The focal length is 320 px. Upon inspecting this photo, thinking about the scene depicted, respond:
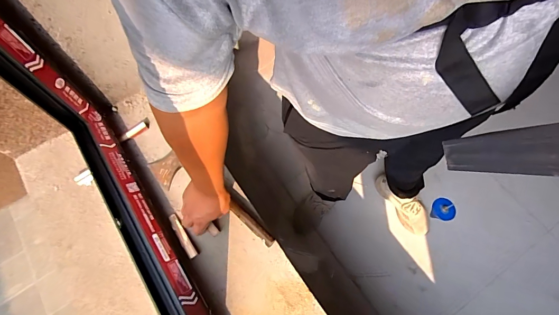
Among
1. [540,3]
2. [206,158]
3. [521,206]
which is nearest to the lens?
[540,3]

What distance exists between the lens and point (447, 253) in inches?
52.14

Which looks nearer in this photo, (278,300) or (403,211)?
(278,300)

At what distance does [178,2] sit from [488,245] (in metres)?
1.50

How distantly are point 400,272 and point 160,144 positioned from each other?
3.469ft

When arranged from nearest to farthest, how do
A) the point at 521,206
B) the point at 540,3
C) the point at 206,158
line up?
the point at 540,3
the point at 206,158
the point at 521,206

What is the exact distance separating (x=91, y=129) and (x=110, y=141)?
0.06 m

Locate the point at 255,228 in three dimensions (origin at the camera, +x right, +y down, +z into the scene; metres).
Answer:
(-0.056, 0.166, 0.752)

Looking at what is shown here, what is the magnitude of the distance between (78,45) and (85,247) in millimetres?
465

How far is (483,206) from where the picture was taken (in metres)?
1.35

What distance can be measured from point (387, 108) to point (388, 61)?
2.96 inches

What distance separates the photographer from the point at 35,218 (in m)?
1.73

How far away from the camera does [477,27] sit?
0.30 meters

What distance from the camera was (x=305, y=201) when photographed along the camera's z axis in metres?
1.37

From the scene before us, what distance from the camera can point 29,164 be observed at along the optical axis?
849 millimetres

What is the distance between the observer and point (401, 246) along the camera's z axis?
4.405ft

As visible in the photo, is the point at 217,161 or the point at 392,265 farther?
the point at 392,265

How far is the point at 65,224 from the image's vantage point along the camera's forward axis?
2.579 ft

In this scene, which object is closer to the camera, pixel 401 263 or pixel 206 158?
pixel 206 158

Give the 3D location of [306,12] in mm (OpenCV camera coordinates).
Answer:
(23, -121, 269)

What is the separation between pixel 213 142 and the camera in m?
0.52

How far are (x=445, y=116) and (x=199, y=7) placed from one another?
1.008 feet

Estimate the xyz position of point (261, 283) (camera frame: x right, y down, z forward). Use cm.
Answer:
(-4.1, 28.3, 72.4)
